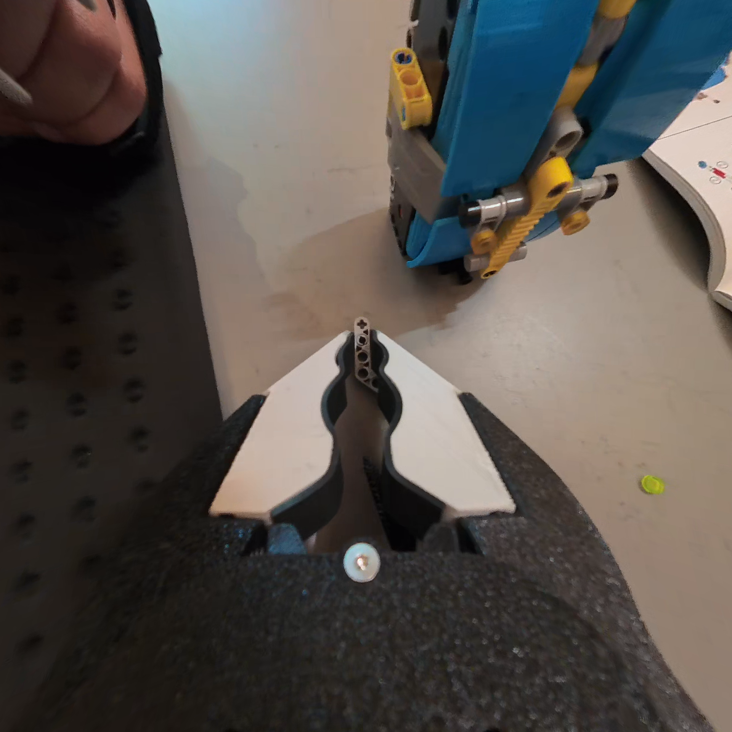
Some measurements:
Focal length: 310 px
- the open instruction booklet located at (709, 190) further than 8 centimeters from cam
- yes
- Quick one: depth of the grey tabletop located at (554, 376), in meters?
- Around 0.155 meters.
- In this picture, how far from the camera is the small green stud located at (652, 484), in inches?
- I'd estimate 5.7 inches.
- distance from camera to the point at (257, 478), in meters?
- 0.070 meters.
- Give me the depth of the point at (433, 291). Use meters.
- 0.164 meters or so.
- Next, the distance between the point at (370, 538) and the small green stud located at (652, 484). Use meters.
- Straight line: 0.134 meters.
